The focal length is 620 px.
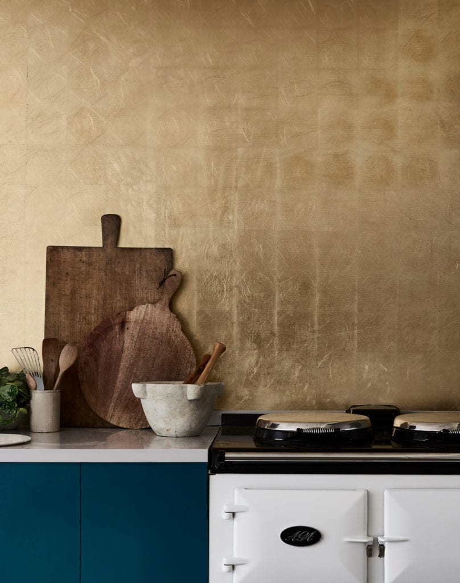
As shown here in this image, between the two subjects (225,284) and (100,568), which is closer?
(100,568)

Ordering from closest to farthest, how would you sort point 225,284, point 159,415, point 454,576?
point 454,576
point 159,415
point 225,284

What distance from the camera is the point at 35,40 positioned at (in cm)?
211

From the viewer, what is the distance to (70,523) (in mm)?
1567

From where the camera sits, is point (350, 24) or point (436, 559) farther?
point (350, 24)

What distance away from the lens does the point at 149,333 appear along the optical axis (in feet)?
6.70

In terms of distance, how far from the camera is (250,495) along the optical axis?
1.49 m

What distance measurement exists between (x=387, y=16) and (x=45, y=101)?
3.92 ft

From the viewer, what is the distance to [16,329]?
2082 mm

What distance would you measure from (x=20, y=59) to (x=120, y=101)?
370 mm

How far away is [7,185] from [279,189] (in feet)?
3.00

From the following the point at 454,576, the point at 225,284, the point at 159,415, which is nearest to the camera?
the point at 454,576

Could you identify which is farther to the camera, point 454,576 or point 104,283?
point 104,283

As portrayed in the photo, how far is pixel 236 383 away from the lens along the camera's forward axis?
6.80ft

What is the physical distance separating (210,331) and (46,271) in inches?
22.9

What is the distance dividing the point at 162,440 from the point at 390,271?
0.93 metres

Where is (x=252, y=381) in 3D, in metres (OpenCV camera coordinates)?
(0.07, 0.30, 2.07)

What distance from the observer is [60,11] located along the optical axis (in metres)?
2.12

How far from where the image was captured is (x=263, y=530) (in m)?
1.48

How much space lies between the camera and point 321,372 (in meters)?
2.06

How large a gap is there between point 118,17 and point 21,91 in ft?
1.35

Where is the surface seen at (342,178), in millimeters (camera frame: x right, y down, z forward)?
(377, -379, 2094)

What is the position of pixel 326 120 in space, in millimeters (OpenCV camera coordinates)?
(325, -576, 2102)
